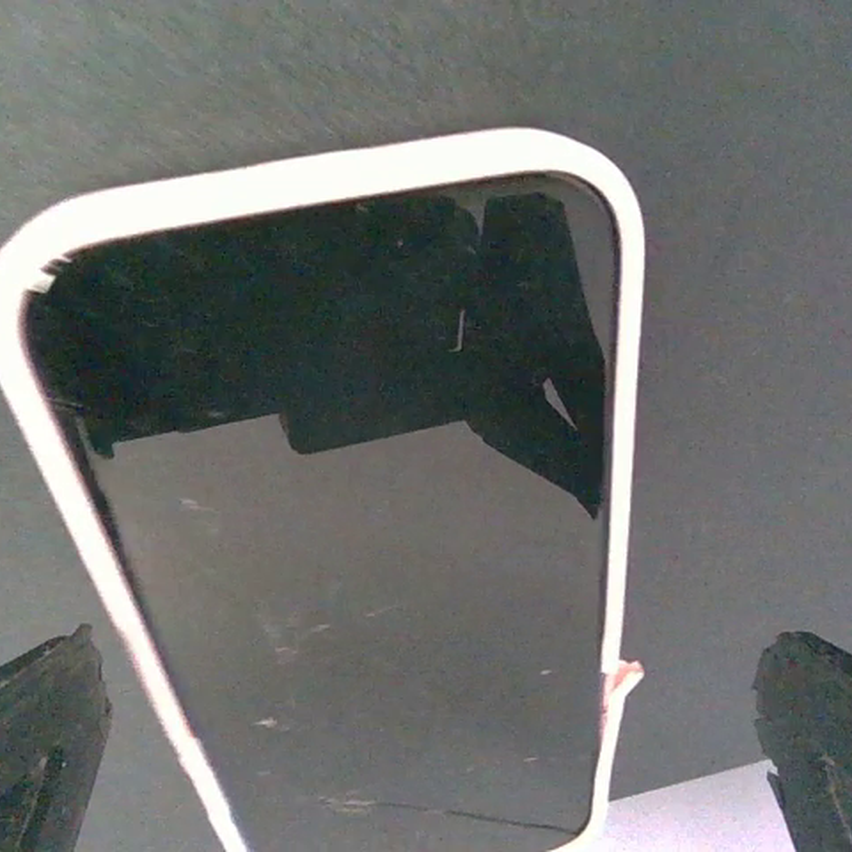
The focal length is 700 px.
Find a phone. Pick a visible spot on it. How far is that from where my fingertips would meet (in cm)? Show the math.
Where the fingertips would meet: at (430, 670), depth ~ 9.6 cm
Phone: at (320, 391), depth ~ 9.9 cm
Ahead = object depth - fingertip depth = 9.9 - 9.6 = 0.3 cm
Right of the fingertips ~ -1.5 cm
Down from the fingertips ~ -3.8 cm
Straight-line distance = sqrt(ahead**2 + right**2 + down**2) = sqrt(0.3**2 + (-1.5)**2 + (-3.8)**2) = 4.1 cm
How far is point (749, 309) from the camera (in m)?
0.106
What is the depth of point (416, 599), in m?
0.123
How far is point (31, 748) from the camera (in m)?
0.078
